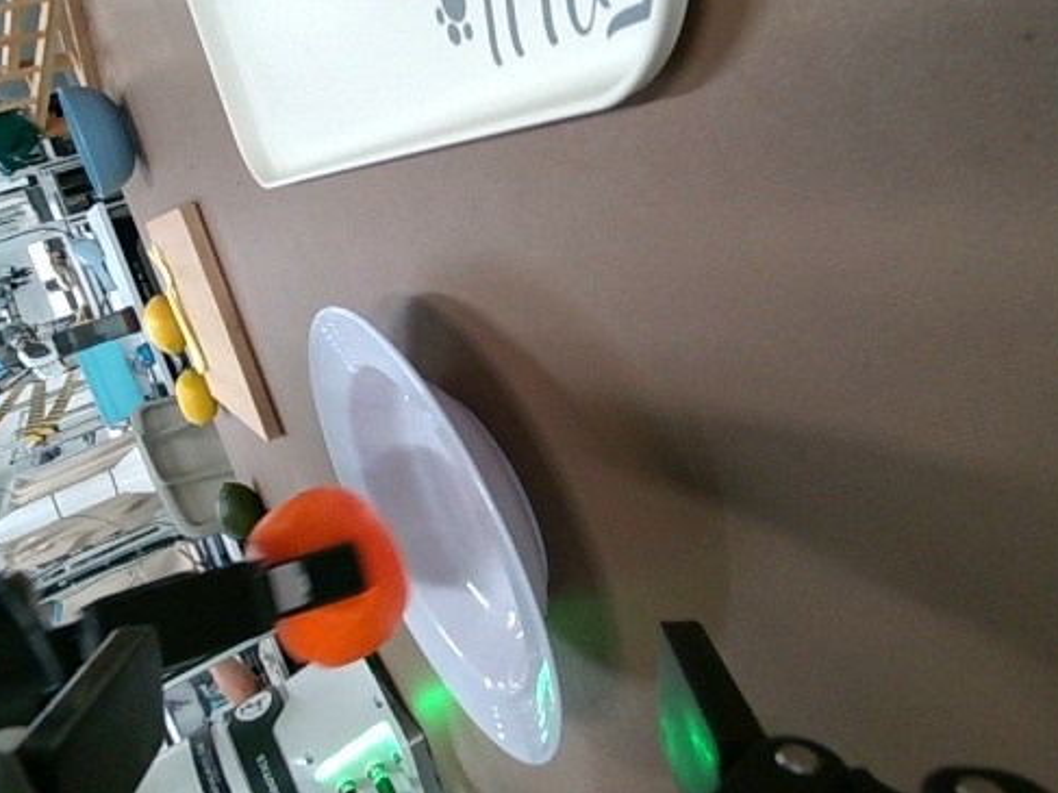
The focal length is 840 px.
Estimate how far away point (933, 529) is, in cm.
17.0
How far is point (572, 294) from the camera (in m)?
0.259
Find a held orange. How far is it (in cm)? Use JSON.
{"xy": [379, 559], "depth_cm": 39.3}
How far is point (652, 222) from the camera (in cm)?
21.3
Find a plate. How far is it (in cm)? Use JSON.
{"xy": [459, 524], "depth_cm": 41.5}
